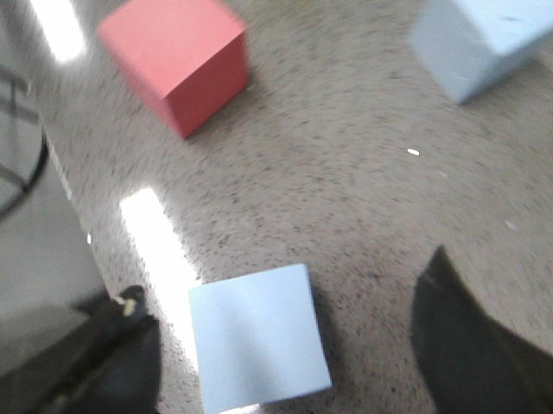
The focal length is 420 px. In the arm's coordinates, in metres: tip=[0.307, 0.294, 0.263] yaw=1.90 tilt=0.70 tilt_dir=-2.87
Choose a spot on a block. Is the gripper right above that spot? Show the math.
Block: at (256, 332)
Going straight down, the gripper lands at: (276, 328)
Gap right in the picture ≈ -0.009 m
Gap up in the picture ≈ -0.002 m
Picture right, in the arm's axes = (cos(yaw), sin(yaw)) = (cos(1.90), sin(1.90)) = (-0.323, 0.946)
Picture up, in the arm's axes = (-sin(yaw), cos(yaw)) = (-0.946, -0.323)
Move = gap right * picture right + gap up * picture up = -0.009 * (-0.323, 0.946) + (-0.002) * (-0.946, -0.323) = (0.005, -0.008) m
New position = tip + move = (0.307, 0.294) + (0.005, -0.008) = (0.312, 0.286) m
Distance to move = sqrt(0.005^2 + (-0.008)^2) = 0.009 m
Lined up (within 0.02 m)? 0.009 < 0.02, so yes
